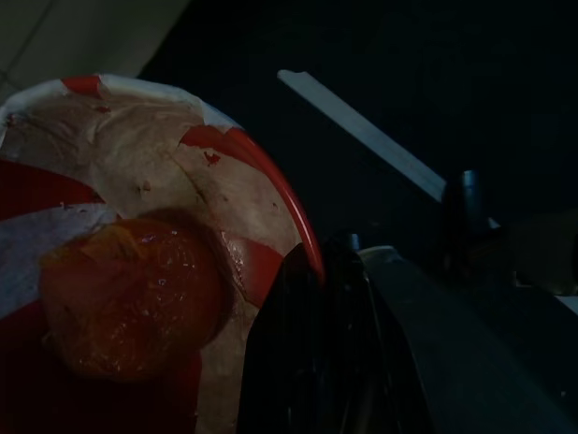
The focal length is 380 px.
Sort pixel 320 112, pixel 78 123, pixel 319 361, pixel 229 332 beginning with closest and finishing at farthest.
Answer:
pixel 319 361
pixel 78 123
pixel 229 332
pixel 320 112

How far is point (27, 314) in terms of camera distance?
13.8 cm

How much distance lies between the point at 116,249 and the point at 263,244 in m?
0.049

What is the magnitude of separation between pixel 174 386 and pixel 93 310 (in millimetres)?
47

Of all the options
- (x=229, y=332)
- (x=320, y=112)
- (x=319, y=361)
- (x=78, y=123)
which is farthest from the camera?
(x=320, y=112)

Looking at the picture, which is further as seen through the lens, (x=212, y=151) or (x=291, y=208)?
(x=212, y=151)

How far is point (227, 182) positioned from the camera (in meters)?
0.125

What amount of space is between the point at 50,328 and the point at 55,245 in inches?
1.21

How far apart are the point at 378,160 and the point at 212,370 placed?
0.541 meters

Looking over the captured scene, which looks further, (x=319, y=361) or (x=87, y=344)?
(x=87, y=344)

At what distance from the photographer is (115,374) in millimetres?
123

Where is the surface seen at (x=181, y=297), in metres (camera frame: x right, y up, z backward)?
(-0.036, -0.027, -0.129)

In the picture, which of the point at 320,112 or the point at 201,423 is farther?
the point at 320,112

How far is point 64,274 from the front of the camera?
127 millimetres

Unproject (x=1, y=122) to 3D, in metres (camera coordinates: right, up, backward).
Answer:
(-0.073, 0.024, -0.097)

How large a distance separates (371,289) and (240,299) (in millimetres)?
80

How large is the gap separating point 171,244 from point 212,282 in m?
0.020

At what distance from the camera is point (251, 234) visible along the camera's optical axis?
13.3 centimetres

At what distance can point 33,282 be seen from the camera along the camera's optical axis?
0.140 metres

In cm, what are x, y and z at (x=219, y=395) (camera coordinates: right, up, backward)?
(-2.6, -6.7, -14.3)

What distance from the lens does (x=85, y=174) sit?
13.7cm

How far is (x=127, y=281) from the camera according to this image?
0.126m

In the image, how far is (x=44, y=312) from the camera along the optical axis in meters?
0.141
